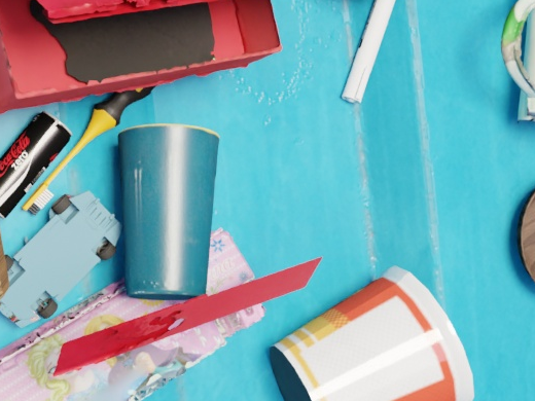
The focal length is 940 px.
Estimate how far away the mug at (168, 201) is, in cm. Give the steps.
Edges: (168, 124), (168, 298)
Real size ≈ 13.0 cm
Apparent size = 298 − 124 = 174 px
Distance = focal length × real size ÷ apparent size = 940 × 13.0 ÷ 174 = 70.2 cm
